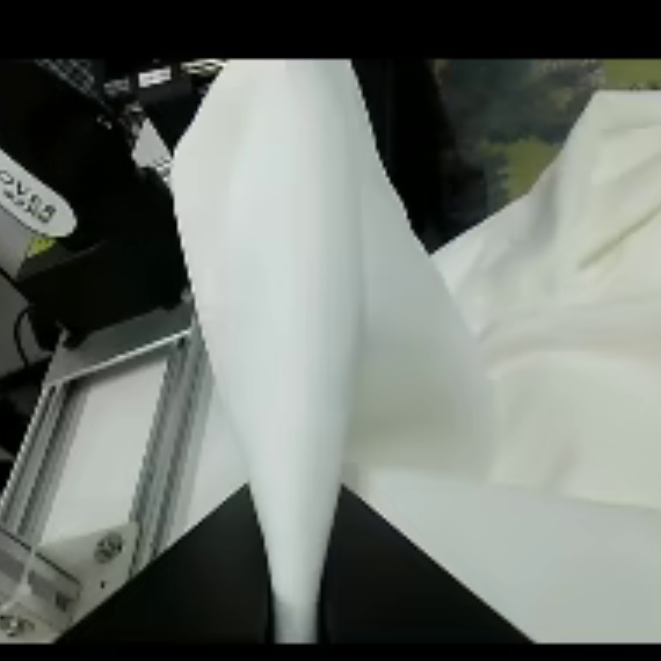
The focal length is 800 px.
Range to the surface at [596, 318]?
The surface at [596, 318] sits about 16.5 in away.

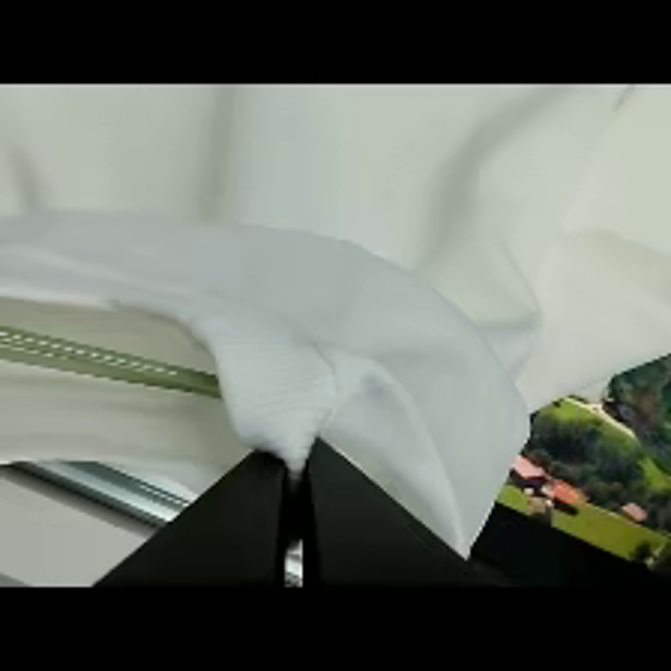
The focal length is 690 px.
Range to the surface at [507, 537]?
The surface at [507, 537] sits about 17.7 in away.

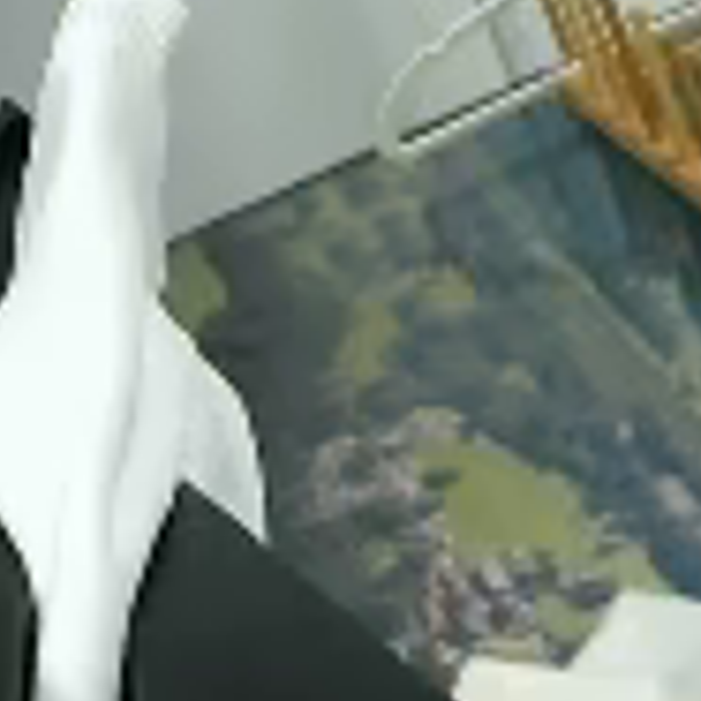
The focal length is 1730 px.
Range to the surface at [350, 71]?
The surface at [350, 71] sits about 53.8 in away.

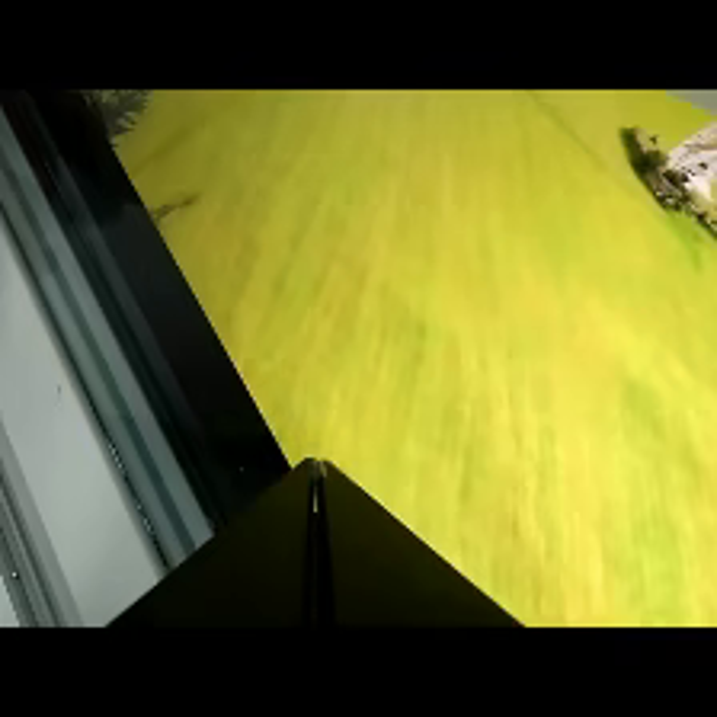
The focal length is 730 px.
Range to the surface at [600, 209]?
The surface at [600, 209] sits about 18.2 in away.

